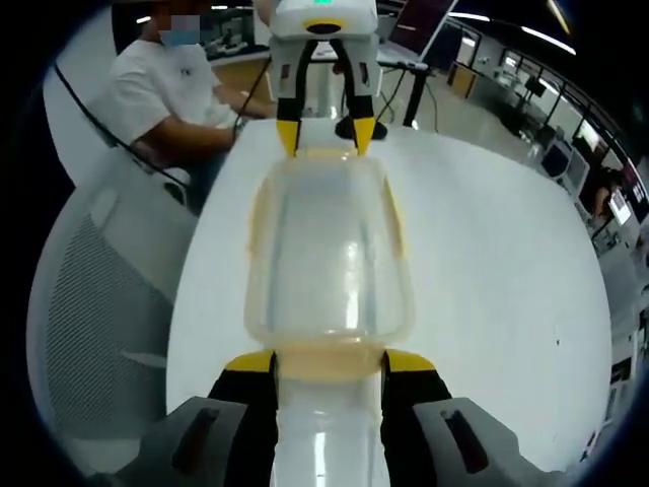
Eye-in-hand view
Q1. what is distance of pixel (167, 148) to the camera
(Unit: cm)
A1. It's 43.0 cm away.

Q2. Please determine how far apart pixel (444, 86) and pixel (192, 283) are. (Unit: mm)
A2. It's about 5264 mm.

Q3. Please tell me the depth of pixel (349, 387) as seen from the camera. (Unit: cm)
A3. 17.4 cm from the camera.

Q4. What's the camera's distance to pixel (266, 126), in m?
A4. Its depth is about 0.379 m.

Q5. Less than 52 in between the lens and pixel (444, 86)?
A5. No

